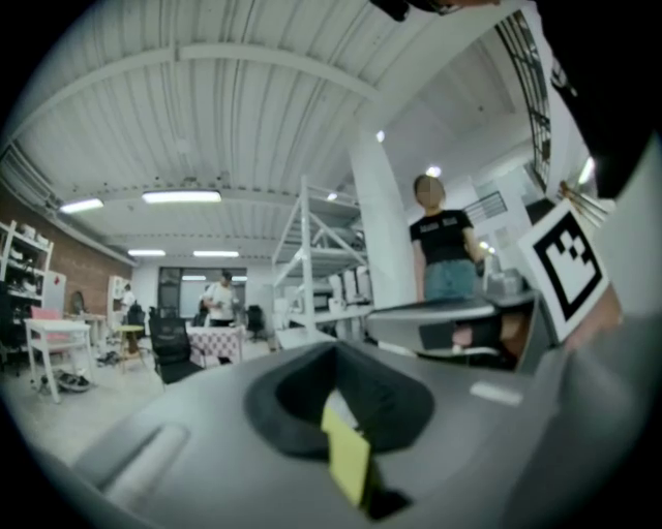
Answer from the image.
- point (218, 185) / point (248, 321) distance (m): 3.6
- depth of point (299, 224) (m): 1.5
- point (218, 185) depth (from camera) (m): 1.9
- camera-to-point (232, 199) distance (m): 2.0
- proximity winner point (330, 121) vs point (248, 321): point (330, 121)
